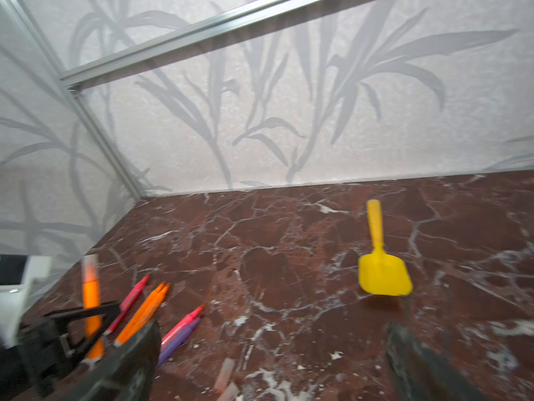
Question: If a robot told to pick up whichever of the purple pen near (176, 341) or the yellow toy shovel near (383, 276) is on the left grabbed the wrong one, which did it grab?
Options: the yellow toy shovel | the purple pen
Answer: the yellow toy shovel

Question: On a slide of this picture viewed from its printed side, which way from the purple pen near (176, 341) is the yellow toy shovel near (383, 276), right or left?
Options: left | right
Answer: right

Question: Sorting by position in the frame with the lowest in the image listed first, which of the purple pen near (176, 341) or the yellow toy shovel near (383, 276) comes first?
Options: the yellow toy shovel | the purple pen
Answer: the purple pen

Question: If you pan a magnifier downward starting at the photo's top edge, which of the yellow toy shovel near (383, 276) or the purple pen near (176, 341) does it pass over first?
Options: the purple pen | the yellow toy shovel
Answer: the yellow toy shovel

